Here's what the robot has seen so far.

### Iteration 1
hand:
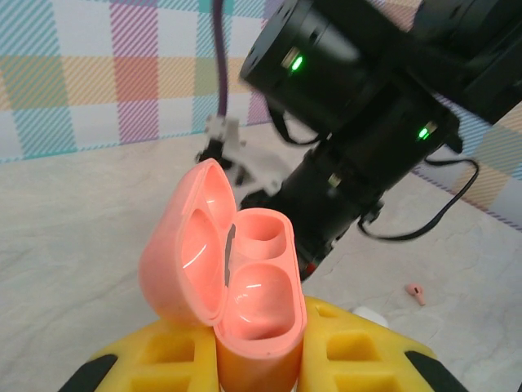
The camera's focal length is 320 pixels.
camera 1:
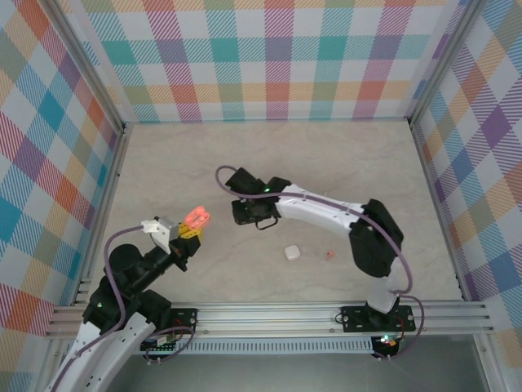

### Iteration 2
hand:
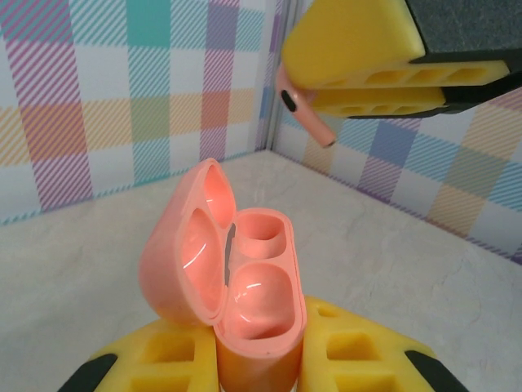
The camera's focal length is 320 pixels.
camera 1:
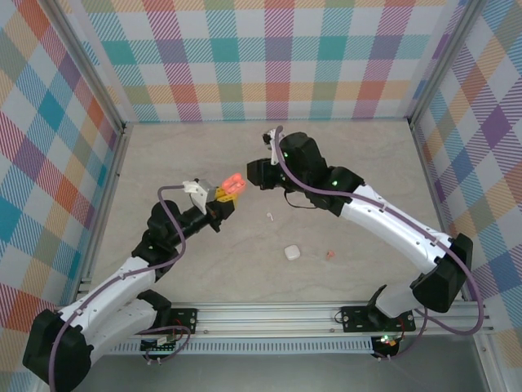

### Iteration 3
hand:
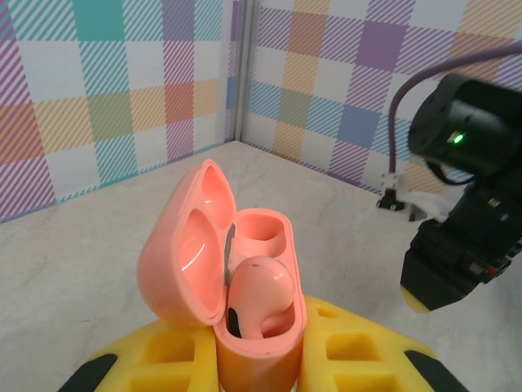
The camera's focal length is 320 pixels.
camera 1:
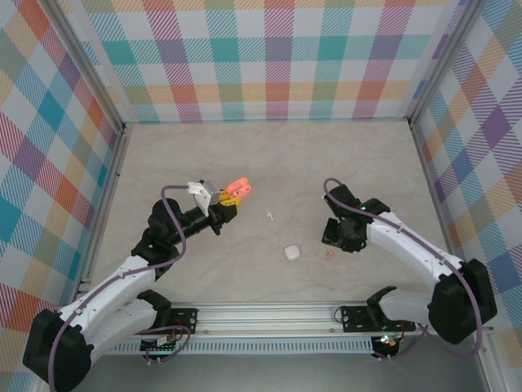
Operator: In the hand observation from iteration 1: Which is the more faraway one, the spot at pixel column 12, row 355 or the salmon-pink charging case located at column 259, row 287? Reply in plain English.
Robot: Comparing the spot at pixel column 12, row 355 with the salmon-pink charging case located at column 259, row 287, the object at greater depth is the spot at pixel column 12, row 355.
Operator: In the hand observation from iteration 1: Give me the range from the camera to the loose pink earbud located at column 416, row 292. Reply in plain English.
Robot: The estimated depth of the loose pink earbud located at column 416, row 292 from the camera is 44.7 cm.
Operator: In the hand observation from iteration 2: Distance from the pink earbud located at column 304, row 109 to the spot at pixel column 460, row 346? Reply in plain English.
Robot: Between the spot at pixel column 460, row 346 and the pink earbud located at column 304, row 109, the distance is 44.8 cm.
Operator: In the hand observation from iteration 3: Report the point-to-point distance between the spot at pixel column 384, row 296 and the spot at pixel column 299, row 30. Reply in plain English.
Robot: As the crow flies, the spot at pixel column 384, row 296 to the spot at pixel column 299, row 30 is 62.2 cm.
